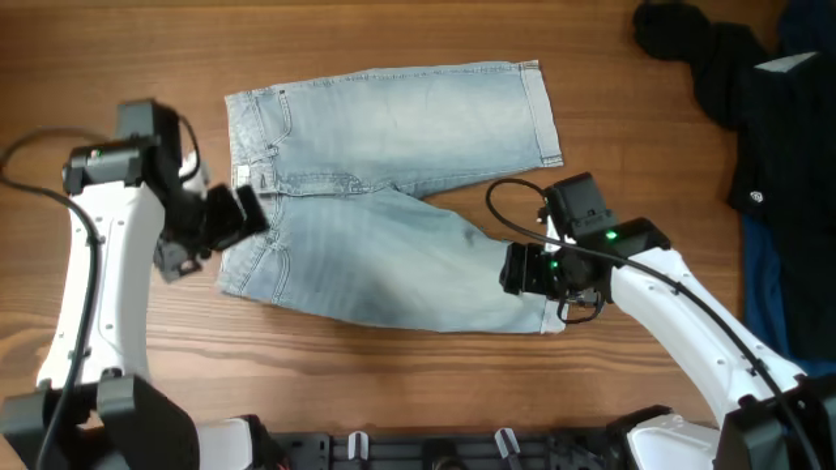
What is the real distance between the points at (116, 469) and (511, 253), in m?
0.506
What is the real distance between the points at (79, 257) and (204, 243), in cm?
21.3
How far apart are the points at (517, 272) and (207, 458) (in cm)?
42.3
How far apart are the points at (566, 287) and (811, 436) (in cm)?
30.3
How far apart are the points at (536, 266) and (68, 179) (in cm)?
52.0
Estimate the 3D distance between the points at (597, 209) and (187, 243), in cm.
45.1
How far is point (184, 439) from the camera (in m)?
0.460
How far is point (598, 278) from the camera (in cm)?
60.7
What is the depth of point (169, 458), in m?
0.426
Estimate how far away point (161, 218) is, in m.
0.522
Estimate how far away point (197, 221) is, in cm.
63.5
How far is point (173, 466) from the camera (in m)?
0.430
